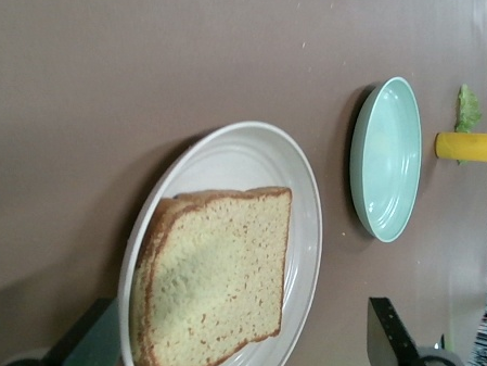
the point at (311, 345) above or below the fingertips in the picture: Below
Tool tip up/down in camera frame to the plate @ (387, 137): Up
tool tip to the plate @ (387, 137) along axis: 0.39 meters
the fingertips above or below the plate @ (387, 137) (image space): Below
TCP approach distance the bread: 0.09 meters
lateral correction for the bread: Left
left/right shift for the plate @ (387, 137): Right: 0.16 meters
